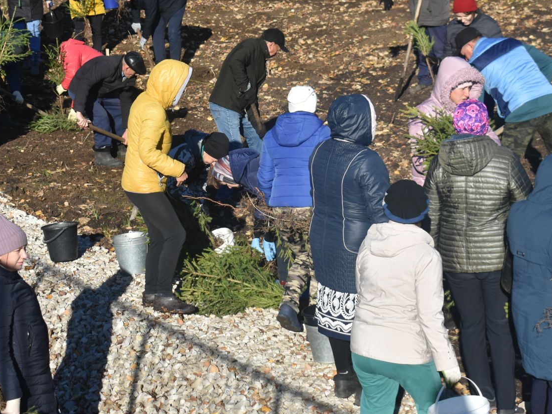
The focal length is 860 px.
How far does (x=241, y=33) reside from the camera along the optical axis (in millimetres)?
12911

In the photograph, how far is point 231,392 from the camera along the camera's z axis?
18.0 ft

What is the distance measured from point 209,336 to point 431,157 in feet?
6.40

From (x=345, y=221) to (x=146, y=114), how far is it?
176cm

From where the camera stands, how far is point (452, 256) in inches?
189

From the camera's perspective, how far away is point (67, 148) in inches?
384

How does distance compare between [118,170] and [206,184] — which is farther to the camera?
[118,170]

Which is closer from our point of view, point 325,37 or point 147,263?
point 147,263

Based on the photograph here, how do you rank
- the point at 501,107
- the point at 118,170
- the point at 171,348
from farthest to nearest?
the point at 118,170 → the point at 501,107 → the point at 171,348

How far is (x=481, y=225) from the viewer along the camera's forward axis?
4.72 meters

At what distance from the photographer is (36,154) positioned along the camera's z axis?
9.59 meters

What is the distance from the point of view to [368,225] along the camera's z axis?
4756 mm

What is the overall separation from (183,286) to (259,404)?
1.45 m

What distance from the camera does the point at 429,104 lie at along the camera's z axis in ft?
19.7

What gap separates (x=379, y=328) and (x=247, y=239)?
3.11 metres

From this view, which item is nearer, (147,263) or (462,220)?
(462,220)

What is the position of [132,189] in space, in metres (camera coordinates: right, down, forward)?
(-0.99, -0.12, 5.92)

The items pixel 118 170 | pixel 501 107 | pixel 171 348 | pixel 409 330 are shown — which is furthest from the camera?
pixel 118 170

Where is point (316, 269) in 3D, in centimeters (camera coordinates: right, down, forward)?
(23, 35, 496)

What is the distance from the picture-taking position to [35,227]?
7941 millimetres

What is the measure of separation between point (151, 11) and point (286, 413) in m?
6.49

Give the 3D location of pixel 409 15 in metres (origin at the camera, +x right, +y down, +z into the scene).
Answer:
(2.00, -2.87, 12.94)

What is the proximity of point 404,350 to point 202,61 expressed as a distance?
27.9 feet
